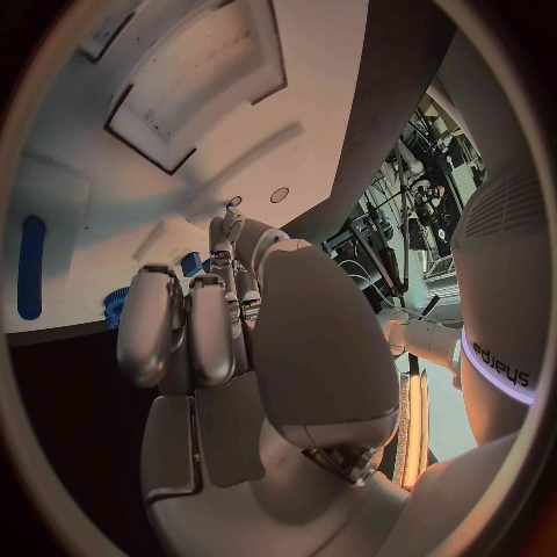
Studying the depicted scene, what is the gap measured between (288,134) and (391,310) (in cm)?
53.8

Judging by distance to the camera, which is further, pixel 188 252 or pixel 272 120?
pixel 188 252

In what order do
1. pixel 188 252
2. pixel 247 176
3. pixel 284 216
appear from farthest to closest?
pixel 284 216, pixel 188 252, pixel 247 176

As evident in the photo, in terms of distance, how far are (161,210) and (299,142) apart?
0.388ft

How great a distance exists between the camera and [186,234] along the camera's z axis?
0.14 meters

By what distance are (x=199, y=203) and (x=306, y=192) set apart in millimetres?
140

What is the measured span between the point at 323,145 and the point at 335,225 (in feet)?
1.32

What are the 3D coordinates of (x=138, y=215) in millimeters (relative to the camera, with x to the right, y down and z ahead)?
(-98, -37, 84)

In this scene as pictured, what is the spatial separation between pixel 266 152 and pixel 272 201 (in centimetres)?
6.5

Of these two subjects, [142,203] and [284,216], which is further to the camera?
[284,216]

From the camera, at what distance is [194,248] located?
16.4cm

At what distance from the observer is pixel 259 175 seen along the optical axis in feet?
0.40

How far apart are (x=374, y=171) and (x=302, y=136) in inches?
8.90

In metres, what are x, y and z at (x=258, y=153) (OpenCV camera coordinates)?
(-0.012, -0.073, 0.101)

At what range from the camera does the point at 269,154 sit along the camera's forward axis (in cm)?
10.6

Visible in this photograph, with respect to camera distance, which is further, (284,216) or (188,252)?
(284,216)

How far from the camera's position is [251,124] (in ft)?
0.26

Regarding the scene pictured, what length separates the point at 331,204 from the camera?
299 mm

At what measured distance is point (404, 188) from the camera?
47.5 cm

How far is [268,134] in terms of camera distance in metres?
0.09

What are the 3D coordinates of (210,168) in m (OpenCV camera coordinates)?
(-0.044, -0.061, 0.093)

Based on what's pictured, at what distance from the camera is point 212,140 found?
7.6 cm

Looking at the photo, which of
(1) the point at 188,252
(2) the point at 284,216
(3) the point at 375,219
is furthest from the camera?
(3) the point at 375,219
